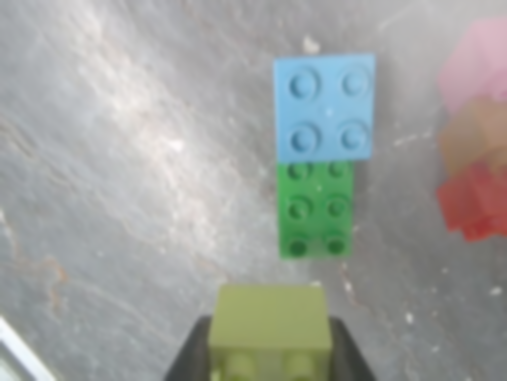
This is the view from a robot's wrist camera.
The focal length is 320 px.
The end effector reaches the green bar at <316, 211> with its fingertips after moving 1.6 cm to the right, 0.8 cm up and 4.5 cm forward.
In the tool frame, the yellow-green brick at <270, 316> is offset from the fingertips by 0.2 cm to the left, 1.3 cm up and 0.5 cm back.
